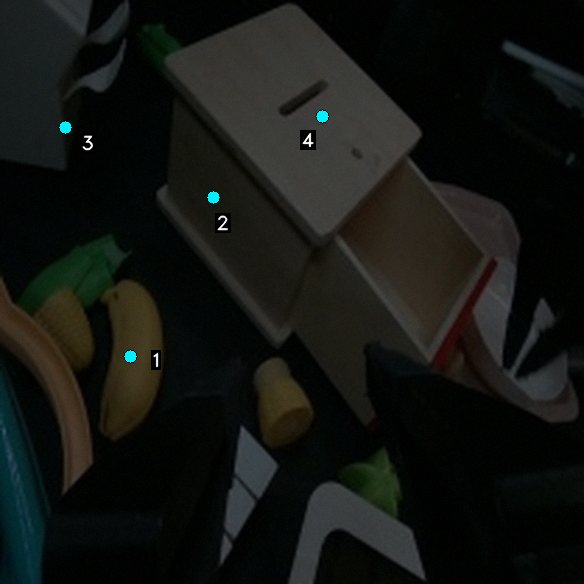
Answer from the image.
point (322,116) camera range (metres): 0.314
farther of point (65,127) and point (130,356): point (65,127)
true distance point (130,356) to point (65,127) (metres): 0.151
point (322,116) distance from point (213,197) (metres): 0.090
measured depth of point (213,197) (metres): 0.322
